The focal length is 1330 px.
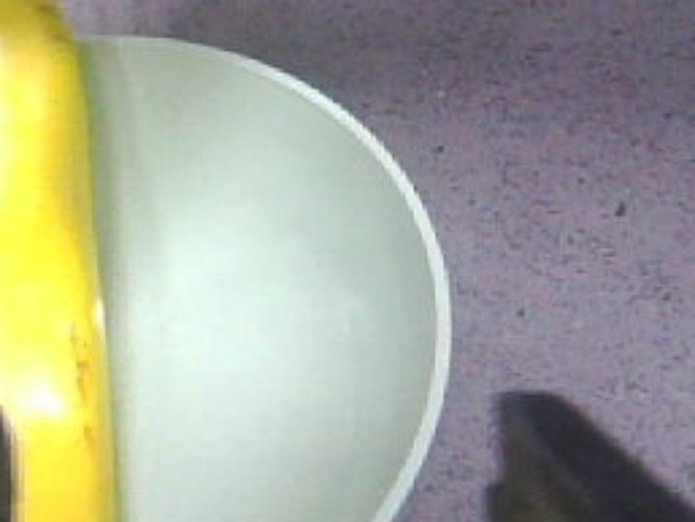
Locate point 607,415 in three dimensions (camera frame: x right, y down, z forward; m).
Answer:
(0.075, 0.045, 0.401)

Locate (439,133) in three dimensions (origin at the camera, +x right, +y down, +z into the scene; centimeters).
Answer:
(3.2, -4.5, 47.1)

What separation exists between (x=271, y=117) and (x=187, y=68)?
0.100 feet

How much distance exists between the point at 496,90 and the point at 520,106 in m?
0.01

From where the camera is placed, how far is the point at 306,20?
1.672 ft

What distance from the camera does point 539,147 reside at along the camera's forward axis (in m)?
0.47

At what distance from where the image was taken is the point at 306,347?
1.221 ft

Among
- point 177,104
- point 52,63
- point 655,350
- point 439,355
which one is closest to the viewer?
point 439,355

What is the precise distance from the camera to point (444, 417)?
0.40 metres

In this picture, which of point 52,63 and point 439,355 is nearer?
point 439,355

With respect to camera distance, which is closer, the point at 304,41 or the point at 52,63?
the point at 52,63

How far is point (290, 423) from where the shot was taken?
14.56 inches

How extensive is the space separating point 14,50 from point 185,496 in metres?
0.13

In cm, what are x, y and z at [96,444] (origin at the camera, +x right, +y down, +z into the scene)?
(-6.4, 4.7, 33.9)

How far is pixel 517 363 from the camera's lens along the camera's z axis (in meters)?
0.41

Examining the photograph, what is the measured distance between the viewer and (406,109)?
47.9cm

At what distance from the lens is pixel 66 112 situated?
1.148 ft

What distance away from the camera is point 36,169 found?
1.129ft

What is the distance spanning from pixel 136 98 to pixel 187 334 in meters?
0.07

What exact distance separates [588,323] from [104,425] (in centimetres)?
15.8

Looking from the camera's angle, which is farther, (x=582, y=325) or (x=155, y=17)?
(x=155, y=17)

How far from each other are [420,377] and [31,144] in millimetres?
121

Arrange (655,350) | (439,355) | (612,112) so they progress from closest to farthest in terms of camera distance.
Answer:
(439,355), (655,350), (612,112)
